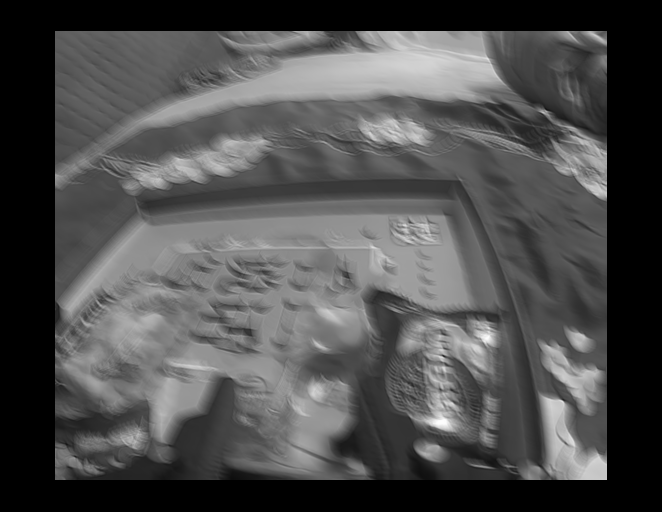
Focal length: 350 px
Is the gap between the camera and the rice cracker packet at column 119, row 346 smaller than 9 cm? no
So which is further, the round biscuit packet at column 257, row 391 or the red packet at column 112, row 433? round biscuit packet
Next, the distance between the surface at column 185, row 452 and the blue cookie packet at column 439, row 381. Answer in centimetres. 9.4
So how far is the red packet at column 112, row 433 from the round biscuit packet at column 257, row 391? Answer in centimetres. 6.0
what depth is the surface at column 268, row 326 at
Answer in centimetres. 19.4
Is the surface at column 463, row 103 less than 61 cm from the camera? yes
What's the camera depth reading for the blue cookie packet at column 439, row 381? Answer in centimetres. 12.4
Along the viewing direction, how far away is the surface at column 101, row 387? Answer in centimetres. 13.0
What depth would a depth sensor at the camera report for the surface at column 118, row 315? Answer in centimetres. 16.8
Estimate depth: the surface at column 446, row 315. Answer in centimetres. 14.2
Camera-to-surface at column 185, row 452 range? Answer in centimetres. 7.0
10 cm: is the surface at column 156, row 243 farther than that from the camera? yes
